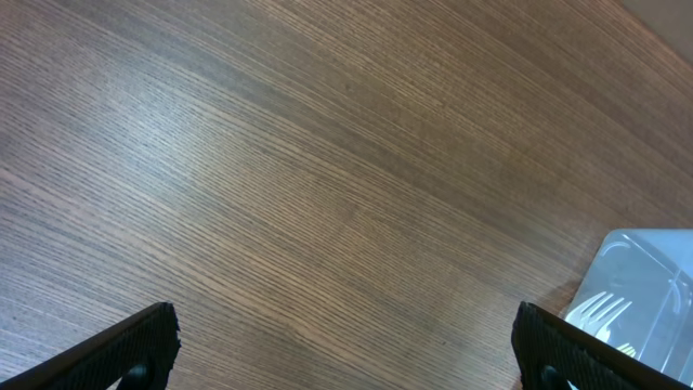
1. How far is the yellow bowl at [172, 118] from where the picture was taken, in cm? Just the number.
Not visible
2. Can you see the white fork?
Yes
